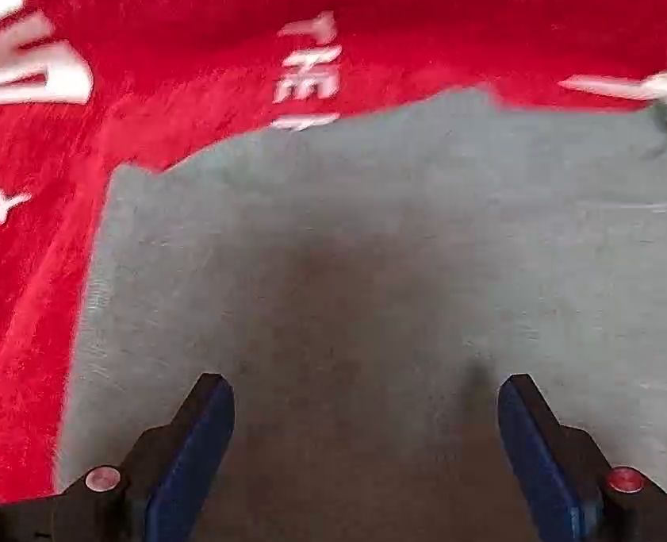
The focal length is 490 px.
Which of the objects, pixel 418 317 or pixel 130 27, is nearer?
pixel 418 317

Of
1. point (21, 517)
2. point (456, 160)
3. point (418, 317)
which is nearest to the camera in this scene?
point (21, 517)

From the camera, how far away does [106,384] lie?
154 millimetres

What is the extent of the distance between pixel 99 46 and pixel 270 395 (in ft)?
1.018

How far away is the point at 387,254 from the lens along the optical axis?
0.608 feet

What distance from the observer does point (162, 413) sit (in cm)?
14.8

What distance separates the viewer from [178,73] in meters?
0.331

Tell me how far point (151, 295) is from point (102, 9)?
0.240 meters

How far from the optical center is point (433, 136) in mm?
227

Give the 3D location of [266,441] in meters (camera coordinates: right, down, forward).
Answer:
(-0.021, 0.053, 0.145)

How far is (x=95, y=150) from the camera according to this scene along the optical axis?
29.6 cm

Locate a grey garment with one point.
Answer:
[440, 285]

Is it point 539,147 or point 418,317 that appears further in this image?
point 539,147

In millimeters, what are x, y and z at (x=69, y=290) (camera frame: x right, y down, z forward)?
(-132, 11, 218)

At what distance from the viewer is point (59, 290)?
220 mm

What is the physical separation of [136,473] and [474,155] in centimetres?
19.5

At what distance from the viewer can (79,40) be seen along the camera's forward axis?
30.7 centimetres

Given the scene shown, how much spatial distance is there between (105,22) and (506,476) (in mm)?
363
